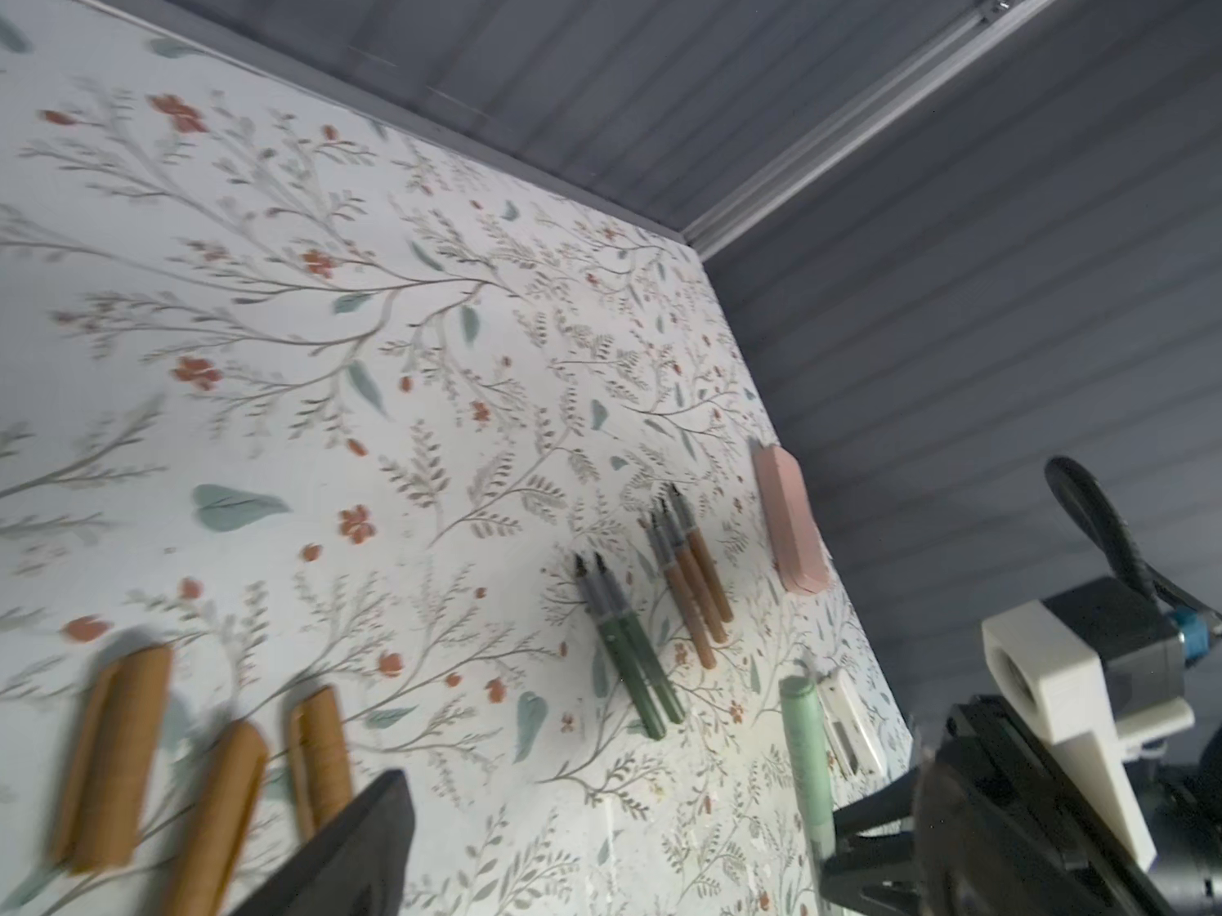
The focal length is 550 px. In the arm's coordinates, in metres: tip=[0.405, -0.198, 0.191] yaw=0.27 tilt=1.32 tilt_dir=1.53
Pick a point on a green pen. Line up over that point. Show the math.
Green pen: at (652, 668)
Spot straight below the gripper: (257, 883)
Error right in the picture ≈ 0.184 m
Error up in the picture ≈ 0.125 m
Picture right, in the arm's axes = (cos(yaw), sin(yaw)) = (cos(0.27), sin(0.27)) = (0.964, 0.267)
Picture up, in the arm's axes = (-sin(yaw), cos(yaw)) = (-0.267, 0.964)
Move = error right · picture right + error up · picture up = 0.184 · (0.964, 0.267) + 0.125 · (-0.267, 0.964) = (0.144, 0.170) m
Target = tip + move = (0.405, -0.198) + (0.144, 0.170) = (0.549, -0.028) m
Distance to move = √(0.144² + 0.170²) = 0.223 m
Lined up before the move (within 0.02 m)? 0.223 ≥ 0.02, so no
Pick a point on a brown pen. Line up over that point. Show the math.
Brown pen: at (669, 525)
Spot straight below the gripper: (257, 883)
Error right in the picture ≈ 0.200 m
Error up in the picture ≈ 0.242 m
Picture right, in the arm's axes = (cos(yaw), sin(yaw)) = (cos(0.27), sin(0.27)) = (0.964, 0.267)
Picture up, in the arm's axes = (-sin(yaw), cos(yaw)) = (-0.267, 0.964)
Move = error right · picture right + error up · picture up = 0.200 · (0.964, 0.267) + 0.242 · (-0.267, 0.964) = (0.128, 0.287) m
Target = tip + move = (0.405, -0.198) + (0.128, 0.287) = (0.533, 0.089) m
Distance to move = √(0.128² + 0.287²) = 0.314 m
Lined up before the move (within 0.02 m)? 0.314 ≥ 0.02, so no
